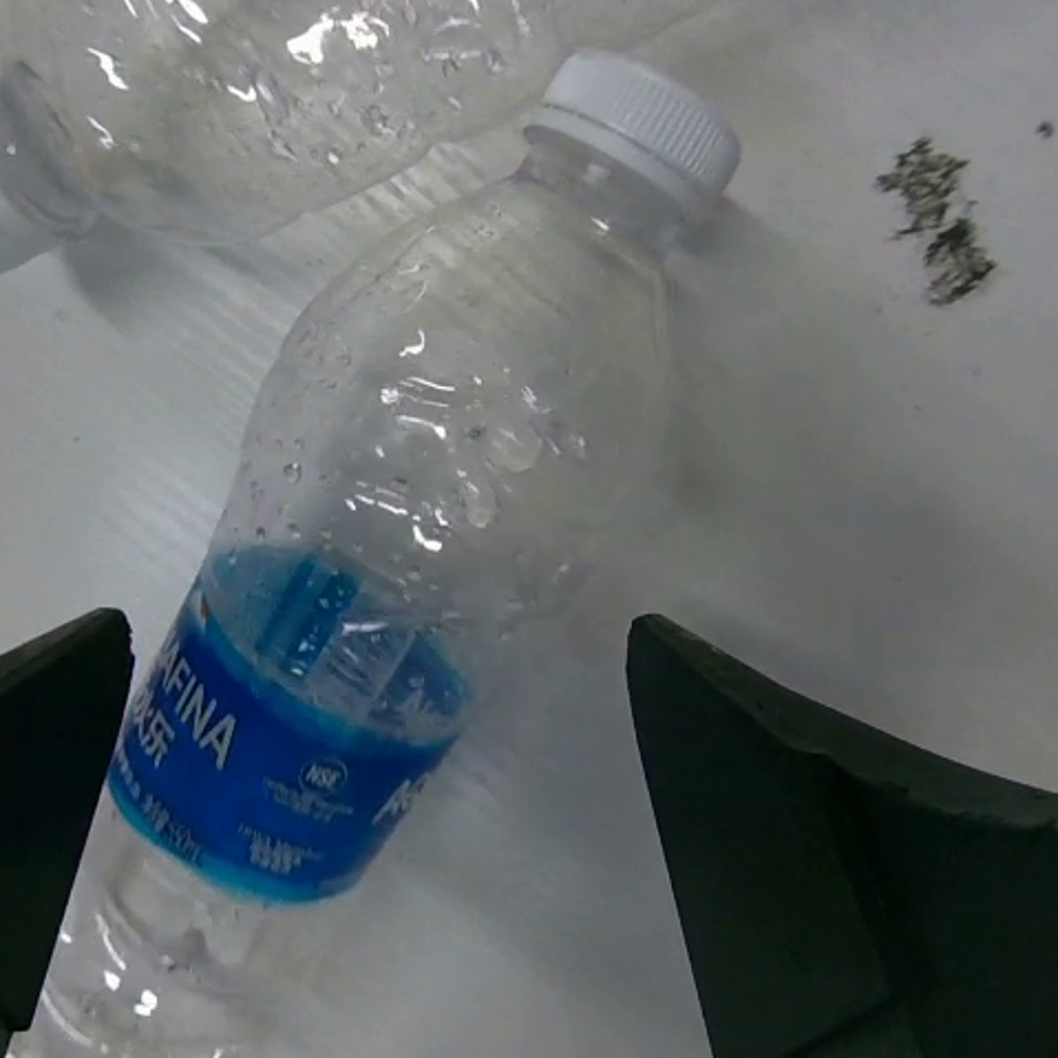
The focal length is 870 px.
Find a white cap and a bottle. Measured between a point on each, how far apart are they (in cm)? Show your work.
White cap: pixel (606, 98), depth ~ 12.4 cm
Bottle: pixel (456, 434), depth ~ 14.2 cm
Offset in the image plane ~ 5.1 cm
Depth offset = 14.2 - 12.4 = 1.8 cm
Total distance = sqrt(offset in the image plane**2 + depth offset**2) = sqrt(5.1**2 + 1.8**2) = 5.4 cm
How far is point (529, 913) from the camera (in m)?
0.20
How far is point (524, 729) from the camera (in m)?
0.20
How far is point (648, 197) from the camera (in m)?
0.13
